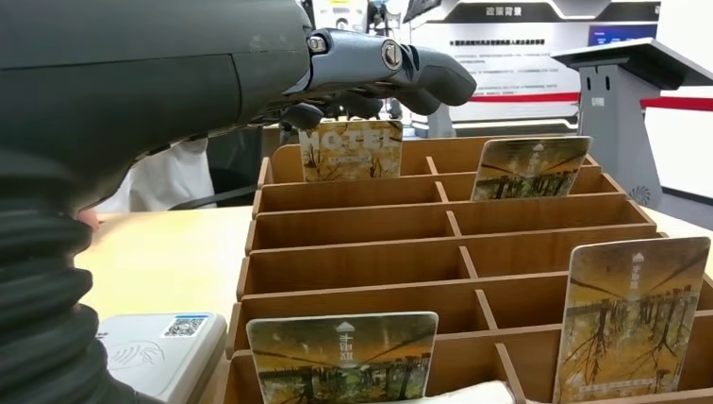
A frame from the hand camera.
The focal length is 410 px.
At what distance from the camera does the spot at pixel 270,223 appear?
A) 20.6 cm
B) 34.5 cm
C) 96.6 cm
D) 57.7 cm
A
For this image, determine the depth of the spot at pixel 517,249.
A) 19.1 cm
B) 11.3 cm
A
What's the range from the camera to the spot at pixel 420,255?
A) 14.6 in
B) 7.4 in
B
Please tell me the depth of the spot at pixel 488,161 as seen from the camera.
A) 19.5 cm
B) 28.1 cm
A
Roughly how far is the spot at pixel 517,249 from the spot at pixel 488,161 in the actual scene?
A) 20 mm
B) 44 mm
B
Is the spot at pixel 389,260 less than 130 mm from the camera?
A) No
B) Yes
A
